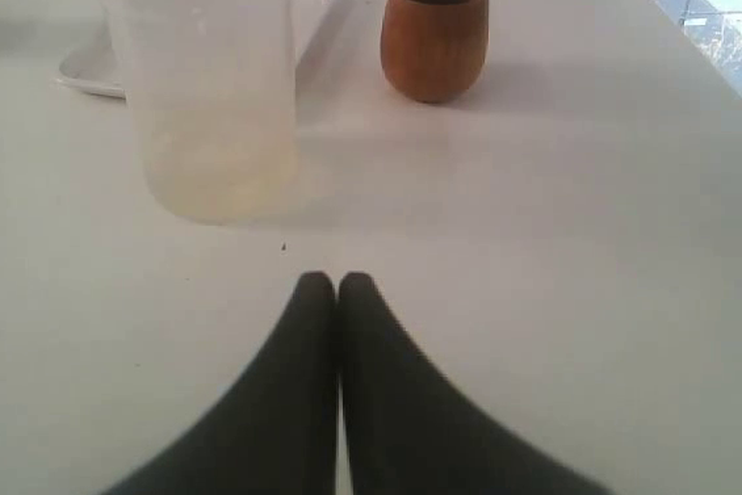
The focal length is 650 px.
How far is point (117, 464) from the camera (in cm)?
25.7
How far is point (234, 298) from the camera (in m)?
0.326
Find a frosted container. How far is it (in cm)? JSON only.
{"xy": [200, 24], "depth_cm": 28.5}
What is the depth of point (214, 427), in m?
0.068
